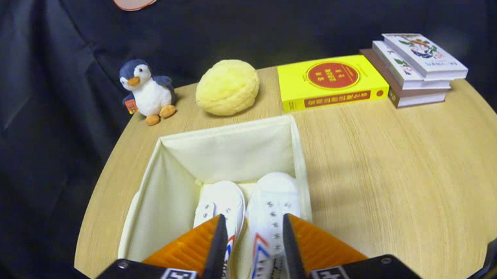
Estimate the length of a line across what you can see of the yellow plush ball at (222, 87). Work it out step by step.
Actual span: about 15.4 cm
Edge pixels: (196, 87), (258, 87)
Span in pixels = 258 - 196 = 62 px
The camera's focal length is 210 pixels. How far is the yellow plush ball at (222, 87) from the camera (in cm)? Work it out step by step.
Depth = focal length * actual span / span in pixels = 210 * 15.4 / 62 = 52.2 cm
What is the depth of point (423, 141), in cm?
32.9
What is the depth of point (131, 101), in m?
0.61
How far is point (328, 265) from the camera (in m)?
0.08
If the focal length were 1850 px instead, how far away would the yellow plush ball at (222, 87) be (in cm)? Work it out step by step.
Depth = focal length * actual span / span in pixels = 1850 * 15.4 / 62 = 459.5 cm
